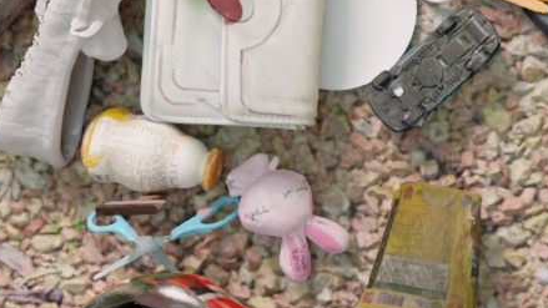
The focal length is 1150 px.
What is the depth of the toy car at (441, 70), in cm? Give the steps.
Opposite edges: (378, 118), (488, 20)
Physical span across the line of sight ≈ 12.0 cm
Span in pixels = sqrt((488 - 378)^2 + (118 - 20)^2) = 147 px
Distance from the camera = focal length * physical span / span in pixels = 1150 * 12.0 / 147 = 93.9 cm
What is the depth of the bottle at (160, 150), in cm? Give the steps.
Opposite edges: (83, 135), (218, 182)
Physical span across the line of sight ≈ 11.7 cm
Span in pixels = sqrt((218 - 83)^2 + (182 - 135)^2) = 143 px
Distance from the camera = focal length * physical span / span in pixels = 1150 * 11.7 / 143 = 94.1 cm
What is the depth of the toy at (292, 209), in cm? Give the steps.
Opposite edges: (230, 171), (310, 274)
Physical span across the line of sight ≈ 10.6 cm
Span in pixels = sqrt((310 - 230)^2 + (274 - 171)^2) = 130 px
Distance from the camera = focal length * physical span / span in pixels = 1150 * 10.6 / 130 = 93.8 cm
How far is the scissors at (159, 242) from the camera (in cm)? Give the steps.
Opposite edges: (88, 230), (236, 214)
Physical span across the line of sight ≈ 12.0 cm
Span in pixels = sqrt((236 - 88)^2 + (230 - 214)^2) = 149 px
Distance from the camera = focal length * physical span / span in pixels = 1150 * 12.0 / 149 = 92.6 cm
